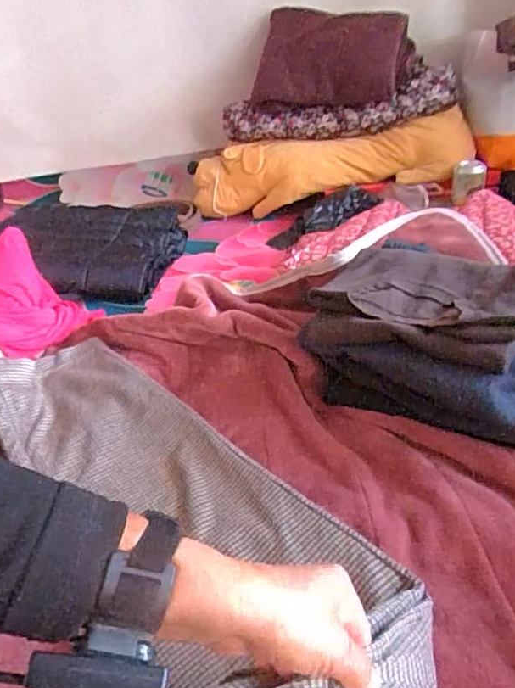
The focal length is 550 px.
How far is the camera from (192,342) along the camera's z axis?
2.600 ft

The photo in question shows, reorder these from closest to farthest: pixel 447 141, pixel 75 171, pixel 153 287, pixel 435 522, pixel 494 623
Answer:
1. pixel 494 623
2. pixel 435 522
3. pixel 153 287
4. pixel 447 141
5. pixel 75 171

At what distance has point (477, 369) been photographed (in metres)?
0.558

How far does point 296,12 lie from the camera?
1.259 meters

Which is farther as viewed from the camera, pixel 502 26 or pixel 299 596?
pixel 502 26

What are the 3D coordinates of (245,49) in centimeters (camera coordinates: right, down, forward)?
(-3.0, -76.6, 141.2)

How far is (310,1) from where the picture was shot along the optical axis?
4.061 feet

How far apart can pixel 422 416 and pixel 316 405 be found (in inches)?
5.22

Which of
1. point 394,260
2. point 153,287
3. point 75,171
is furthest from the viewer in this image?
point 75,171

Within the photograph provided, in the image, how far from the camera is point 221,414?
0.701 meters

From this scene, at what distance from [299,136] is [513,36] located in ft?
1.623

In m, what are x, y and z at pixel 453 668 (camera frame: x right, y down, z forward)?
(0.154, 0.255, 0.427)

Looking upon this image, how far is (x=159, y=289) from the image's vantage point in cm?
105.9

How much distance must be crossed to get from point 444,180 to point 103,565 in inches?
44.35

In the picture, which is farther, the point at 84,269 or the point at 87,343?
the point at 84,269

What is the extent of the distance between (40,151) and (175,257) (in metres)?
0.698

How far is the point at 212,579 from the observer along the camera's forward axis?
294mm

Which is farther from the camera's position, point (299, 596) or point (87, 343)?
point (87, 343)

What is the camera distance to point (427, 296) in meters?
0.648

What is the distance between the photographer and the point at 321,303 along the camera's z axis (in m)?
0.664

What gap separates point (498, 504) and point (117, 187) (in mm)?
1344

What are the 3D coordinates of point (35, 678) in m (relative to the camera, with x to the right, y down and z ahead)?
(-0.110, 0.166, 0.278)

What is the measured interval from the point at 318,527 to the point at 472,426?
0.665 feet
